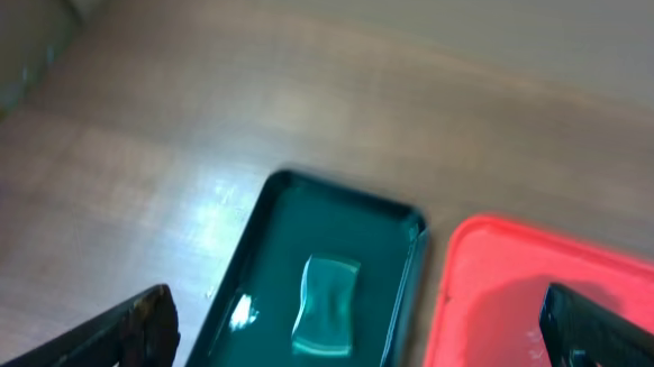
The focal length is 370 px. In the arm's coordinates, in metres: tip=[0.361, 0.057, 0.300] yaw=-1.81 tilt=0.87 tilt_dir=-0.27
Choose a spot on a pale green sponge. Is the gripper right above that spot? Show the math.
Pale green sponge: at (327, 304)
Going straight down, the gripper lands at: (347, 326)
Gap right in the image ~ -0.020 m
Gap up in the image ~ 0.021 m
Image right, in the arm's axes = (cos(yaw), sin(yaw)) = (cos(-1.81), sin(-1.81)) = (-0.237, -0.972)
Image up, in the arm's axes = (-sin(yaw), cos(yaw)) = (0.972, -0.237)
Move = gap right * image right + gap up * image up = -0.020 * (-0.237, -0.972) + 0.021 * (0.972, -0.237) = (0.025, 0.014) m
Target = tip + move = (0.361, 0.057) + (0.025, 0.014) = (0.386, 0.071) m
Distance to move = sqrt(0.025**2 + 0.014**2) = 0.029 m
Lined up (within 0.02 m)? 0.029 >= 0.02, so no
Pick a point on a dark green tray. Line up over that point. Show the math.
Dark green tray: at (271, 241)
Going straight down, the gripper lands at: (347, 326)
Gap right in the image ~ -0.087 m
Gap up in the image ~ 0.088 m
Image right, in the arm's axes = (cos(yaw), sin(yaw)) = (cos(-1.81), sin(-1.81)) = (-0.237, -0.972)
Image up, in the arm's axes = (-sin(yaw), cos(yaw)) = (0.972, -0.237)
Move = gap right * image right + gap up * image up = -0.087 * (-0.237, -0.972) + 0.088 * (0.972, -0.237) = (0.106, 0.064) m
Target = tip + move = (0.361, 0.057) + (0.106, 0.064) = (0.467, 0.121) m
Distance to move = sqrt(0.106**2 + 0.064**2) = 0.124 m
Lined up to begin with (within 0.02 m)? 0.124 >= 0.02, so no
